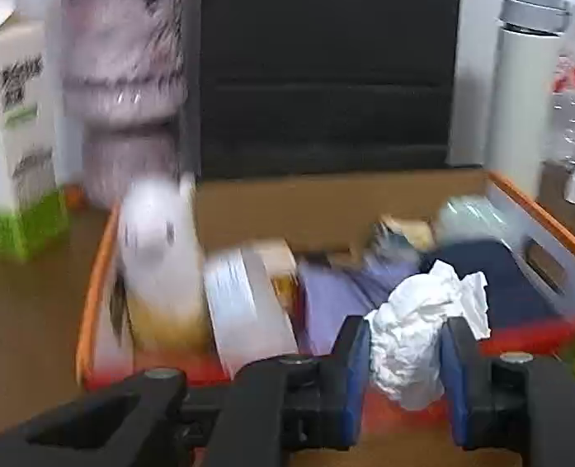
Checking: how far is point (492, 301) from point (447, 176)?
1: 17.1 centimetres
2: 10.8 centimetres
3: 6.8 centimetres
4: 27.2 centimetres
-> 1
Straight-line distance, point (291, 123) to point (537, 13)?
1: 6.4 centimetres
2: 3.2 centimetres
3: 12.9 centimetres
4: 25.8 centimetres
-> 4
distance camera point (537, 13)
1: 32.5 centimetres
2: 12.9 centimetres
3: 20.5 centimetres
4: 51.4 centimetres
-> 4
I need to know which is nearer the camera, point (570, 178) or point (469, 463).
1: point (570, 178)
2: point (469, 463)
-> 2
Give me the direct distance from point (33, 35) to point (469, 463).
1: 46.2 centimetres
2: 27.0 centimetres
3: 15.8 centimetres
-> 1
